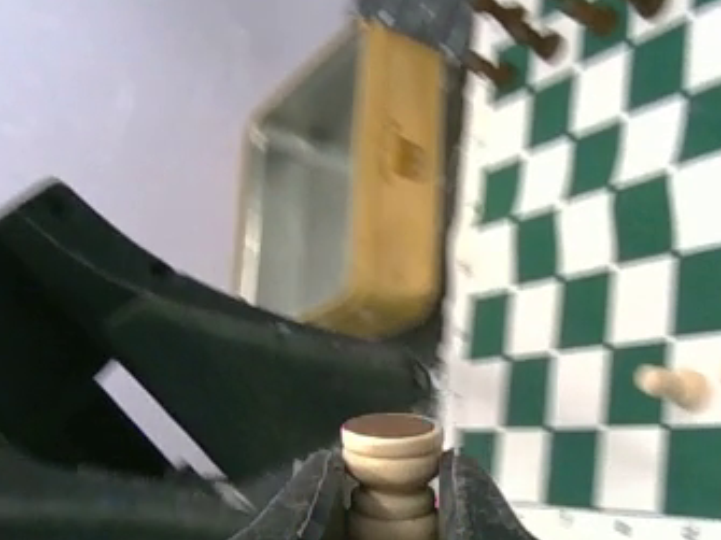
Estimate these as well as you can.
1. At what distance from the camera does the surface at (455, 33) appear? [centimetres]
59.7 centimetres
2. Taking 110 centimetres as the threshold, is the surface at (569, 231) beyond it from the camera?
No
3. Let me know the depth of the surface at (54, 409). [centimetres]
24.5 centimetres
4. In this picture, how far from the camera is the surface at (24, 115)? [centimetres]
70.1 centimetres
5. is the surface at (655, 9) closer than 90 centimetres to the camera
Yes
